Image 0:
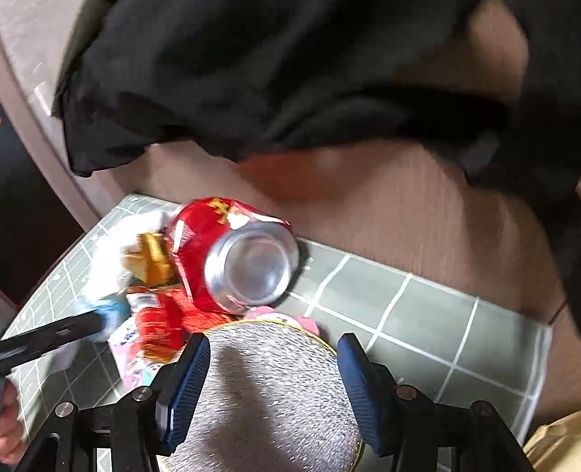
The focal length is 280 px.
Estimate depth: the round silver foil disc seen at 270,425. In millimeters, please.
~105 mm

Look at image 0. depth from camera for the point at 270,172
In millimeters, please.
~204 mm

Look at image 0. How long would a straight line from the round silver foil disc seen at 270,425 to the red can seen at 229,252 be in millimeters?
~104 mm

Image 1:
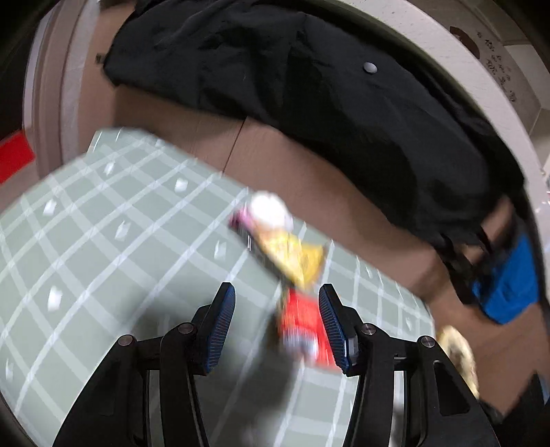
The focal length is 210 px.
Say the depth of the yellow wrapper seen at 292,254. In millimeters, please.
~201 mm

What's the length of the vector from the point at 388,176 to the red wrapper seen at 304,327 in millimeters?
~178 mm

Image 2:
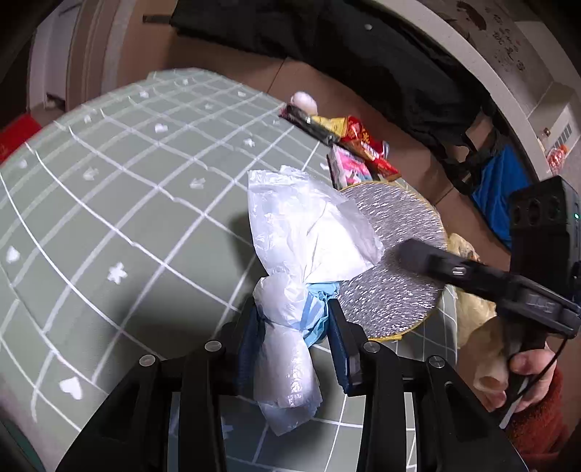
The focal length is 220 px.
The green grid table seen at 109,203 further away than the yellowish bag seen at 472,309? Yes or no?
no

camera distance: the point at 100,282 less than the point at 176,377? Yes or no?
no

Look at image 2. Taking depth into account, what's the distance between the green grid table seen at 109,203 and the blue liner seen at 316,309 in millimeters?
~161 mm

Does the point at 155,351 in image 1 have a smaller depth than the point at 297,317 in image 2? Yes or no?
yes

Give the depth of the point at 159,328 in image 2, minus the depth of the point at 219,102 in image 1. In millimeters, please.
-118 mm

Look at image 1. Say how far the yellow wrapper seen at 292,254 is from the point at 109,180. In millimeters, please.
~231 mm

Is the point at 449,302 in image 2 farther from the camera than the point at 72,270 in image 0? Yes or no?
no

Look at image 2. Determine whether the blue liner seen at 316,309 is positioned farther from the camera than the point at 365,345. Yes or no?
yes

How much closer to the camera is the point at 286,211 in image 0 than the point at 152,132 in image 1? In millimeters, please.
64 mm

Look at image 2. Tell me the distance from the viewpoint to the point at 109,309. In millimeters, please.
~92 mm

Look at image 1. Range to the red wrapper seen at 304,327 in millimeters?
~183 mm

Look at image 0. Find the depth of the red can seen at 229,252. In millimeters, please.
~171 mm

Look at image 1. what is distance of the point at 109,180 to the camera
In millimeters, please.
~190 mm

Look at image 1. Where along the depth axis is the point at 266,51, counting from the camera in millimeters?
~171 mm

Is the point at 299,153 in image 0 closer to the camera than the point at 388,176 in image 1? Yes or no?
yes

